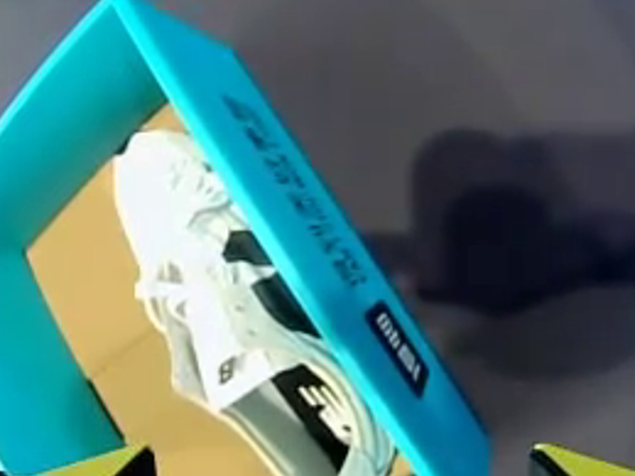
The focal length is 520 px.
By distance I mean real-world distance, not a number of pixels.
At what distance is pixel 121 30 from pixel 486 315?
1.012ft

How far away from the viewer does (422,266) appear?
0.358 meters

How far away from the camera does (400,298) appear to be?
1.194ft

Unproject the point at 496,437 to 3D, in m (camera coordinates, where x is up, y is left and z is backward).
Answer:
(-0.148, -0.131, -0.347)

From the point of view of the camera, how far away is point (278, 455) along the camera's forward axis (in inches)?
11.62

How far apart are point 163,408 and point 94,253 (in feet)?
0.490

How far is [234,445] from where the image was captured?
0.405 metres

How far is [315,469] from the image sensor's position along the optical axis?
0.305m

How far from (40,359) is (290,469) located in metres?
0.267

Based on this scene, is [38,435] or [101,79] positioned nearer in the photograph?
[101,79]

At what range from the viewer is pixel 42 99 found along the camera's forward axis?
29.8 centimetres

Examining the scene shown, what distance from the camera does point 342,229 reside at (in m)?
0.347

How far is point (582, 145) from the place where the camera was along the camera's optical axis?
0.320m

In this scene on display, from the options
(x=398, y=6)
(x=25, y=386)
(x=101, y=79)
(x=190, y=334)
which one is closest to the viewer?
(x=190, y=334)

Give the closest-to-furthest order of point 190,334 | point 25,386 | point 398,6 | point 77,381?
1. point 190,334
2. point 398,6
3. point 25,386
4. point 77,381

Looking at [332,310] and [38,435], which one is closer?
[332,310]

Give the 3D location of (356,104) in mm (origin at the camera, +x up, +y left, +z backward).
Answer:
(97, -28, -366)

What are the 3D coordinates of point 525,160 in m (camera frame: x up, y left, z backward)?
(0.054, -0.142, -0.333)

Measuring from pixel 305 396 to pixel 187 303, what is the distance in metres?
0.104

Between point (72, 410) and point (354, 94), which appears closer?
point (354, 94)

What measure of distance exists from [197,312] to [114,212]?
0.181 meters

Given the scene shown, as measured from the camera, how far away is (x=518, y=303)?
33.9 cm

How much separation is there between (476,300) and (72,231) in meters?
0.354
